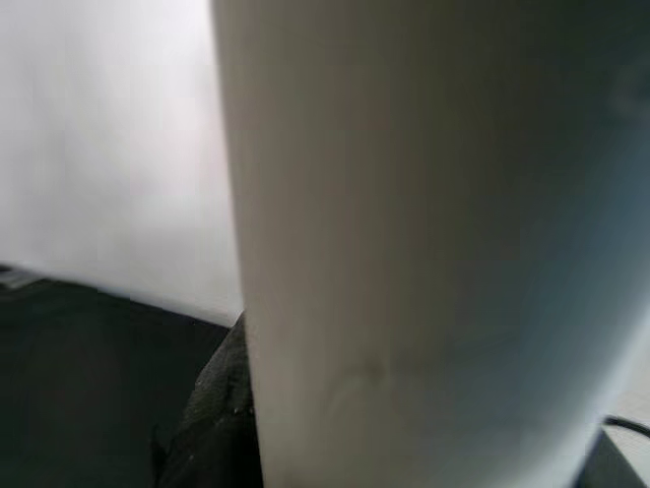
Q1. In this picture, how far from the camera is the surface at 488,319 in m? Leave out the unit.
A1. 0.056

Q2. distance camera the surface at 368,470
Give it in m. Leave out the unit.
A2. 0.064

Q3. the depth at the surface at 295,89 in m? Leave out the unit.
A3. 0.064

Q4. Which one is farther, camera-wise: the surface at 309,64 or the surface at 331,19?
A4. surface at 309,64

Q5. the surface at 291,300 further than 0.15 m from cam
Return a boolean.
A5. False

